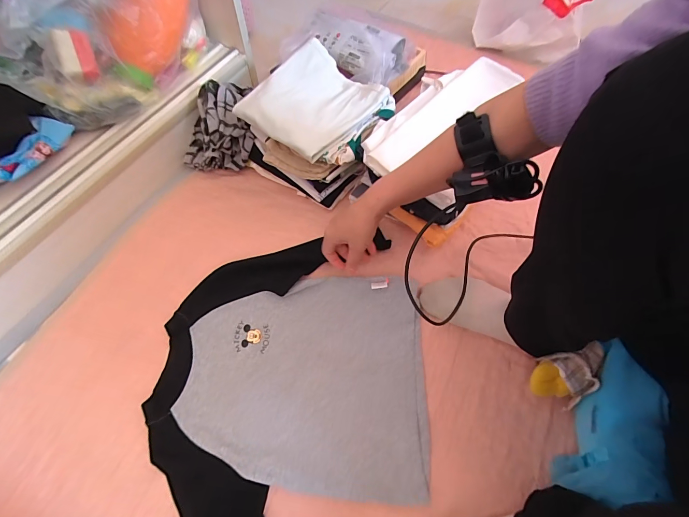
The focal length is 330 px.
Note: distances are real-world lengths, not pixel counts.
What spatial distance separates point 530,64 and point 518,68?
37mm

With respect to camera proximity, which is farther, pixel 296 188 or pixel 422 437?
pixel 296 188

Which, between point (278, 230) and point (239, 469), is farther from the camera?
point (278, 230)

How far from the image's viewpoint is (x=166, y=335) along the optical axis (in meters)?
0.515

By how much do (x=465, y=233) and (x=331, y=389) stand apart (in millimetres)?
364

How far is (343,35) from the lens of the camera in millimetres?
674

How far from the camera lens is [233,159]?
0.648 m

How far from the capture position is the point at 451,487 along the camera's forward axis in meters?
0.419

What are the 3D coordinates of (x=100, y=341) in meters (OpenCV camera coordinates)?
(-0.373, 0.126, 0.509)

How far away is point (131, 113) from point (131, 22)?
0.134m

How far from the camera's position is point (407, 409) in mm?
463

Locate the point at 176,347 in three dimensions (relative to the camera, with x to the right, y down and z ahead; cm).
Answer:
(-24.9, 13.2, 49.7)

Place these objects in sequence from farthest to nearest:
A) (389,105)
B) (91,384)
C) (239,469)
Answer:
(389,105) > (91,384) > (239,469)

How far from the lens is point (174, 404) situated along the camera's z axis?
46.2cm

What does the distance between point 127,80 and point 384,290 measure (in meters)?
0.552

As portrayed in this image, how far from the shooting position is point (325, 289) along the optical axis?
1.790ft

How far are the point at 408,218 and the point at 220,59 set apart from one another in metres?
0.498

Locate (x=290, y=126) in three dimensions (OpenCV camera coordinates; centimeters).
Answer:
(-8.5, -21.0, 52.9)

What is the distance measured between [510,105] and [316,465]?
47.8cm

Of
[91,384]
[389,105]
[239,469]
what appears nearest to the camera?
[239,469]

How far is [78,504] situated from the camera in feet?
1.366

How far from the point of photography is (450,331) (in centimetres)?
52.4

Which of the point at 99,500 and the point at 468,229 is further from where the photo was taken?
the point at 468,229
